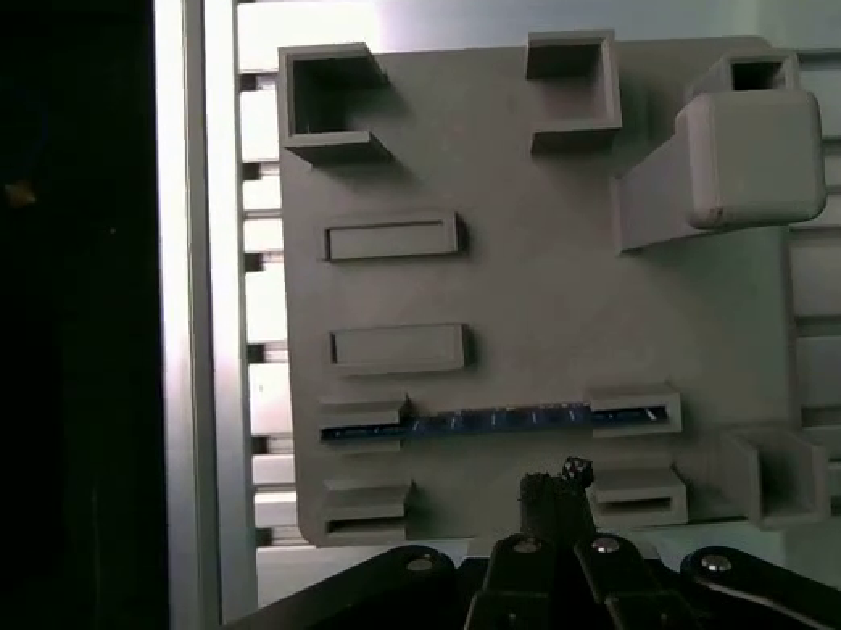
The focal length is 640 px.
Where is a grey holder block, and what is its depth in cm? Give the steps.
Position in the image: (775, 472)
Edge pixels: (720, 480), (826, 475)
Size in the image = sqrt((826 - 720)**2 + (480 - 475)**2) = 106 px
Real size ~ 4.1 cm
Distance = focal length * real size / size in the image = 640 * 4.1 / 106 = 24.8 cm
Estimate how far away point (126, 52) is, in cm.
107.3
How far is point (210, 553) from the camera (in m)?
0.27
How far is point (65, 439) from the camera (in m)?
1.05
